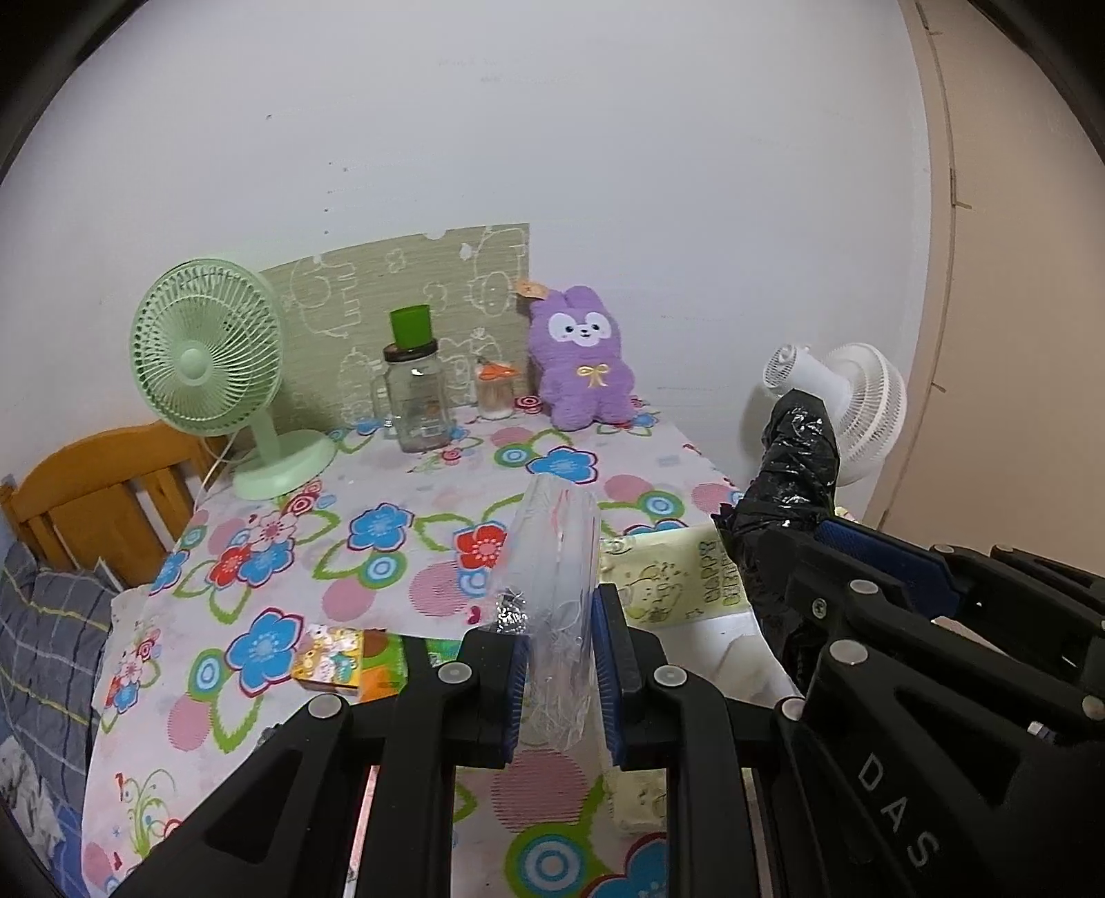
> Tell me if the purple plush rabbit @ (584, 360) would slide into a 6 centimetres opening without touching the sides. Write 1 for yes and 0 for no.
0
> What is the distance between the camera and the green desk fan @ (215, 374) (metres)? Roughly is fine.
0.33 metres.
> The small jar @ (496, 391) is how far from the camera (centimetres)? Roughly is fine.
59 centimetres.
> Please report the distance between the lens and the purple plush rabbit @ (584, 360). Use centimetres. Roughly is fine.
55 centimetres.
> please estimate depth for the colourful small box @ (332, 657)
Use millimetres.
254 millimetres.
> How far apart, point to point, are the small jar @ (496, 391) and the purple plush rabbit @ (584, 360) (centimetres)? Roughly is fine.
13 centimetres.
